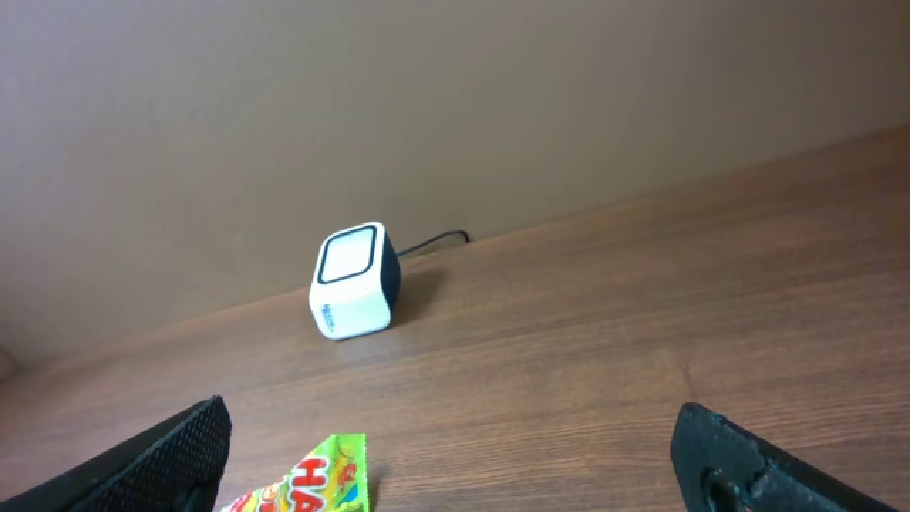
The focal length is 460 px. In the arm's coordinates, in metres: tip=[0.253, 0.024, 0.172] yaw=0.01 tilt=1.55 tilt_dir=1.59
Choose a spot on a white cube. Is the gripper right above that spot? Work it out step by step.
White cube: pixel (356, 286)
Where the gripper would land: below the picture
Gap right in the picture ≈ -0.157 m
Gap up in the picture ≈ 0.368 m
Picture right, in the arm's axes = (cos(yaw), sin(yaw)) = (cos(0.01), sin(0.01)) = (1.000, 0.010)
Picture up, in the arm's axes = (-sin(yaw), cos(yaw)) = (-0.010, 1.000)
Move = gap right * picture right + gap up * picture up = -0.157 * (1.000, 0.010) + 0.368 * (-0.010, 1.000) = (-0.161, 0.366) m
Target = tip + move = (0.253, 0.024) + (-0.161, 0.366) = (0.092, 0.390) m
Length of the move = sqrt((-0.161)^2 + 0.366^2) = 0.400 m
Lined up (within 0.02 m)? 0.400 >= 0.02, so no
